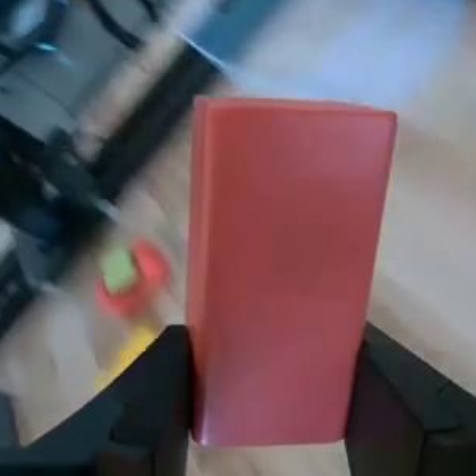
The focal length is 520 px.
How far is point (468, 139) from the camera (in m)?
0.308
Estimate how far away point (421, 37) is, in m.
0.360
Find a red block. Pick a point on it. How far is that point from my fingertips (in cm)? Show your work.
Where the fingertips would meet: at (251, 349), depth ≈ 10.9 cm
Red block: at (288, 264), depth ≈ 8.3 cm
Forward = object depth - fingertip depth = 8.3 - 10.9 = -2.6 cm
Right of the fingertips ≈ 0.3 cm
Down from the fingertips ≈ -1.8 cm
Total distance = sqrt(forward^2 + right^2 + down^2) = sqrt((-2.6)^2 + 0.3^2 + (-1.8)^2) = 3.2 cm
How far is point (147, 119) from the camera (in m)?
0.526
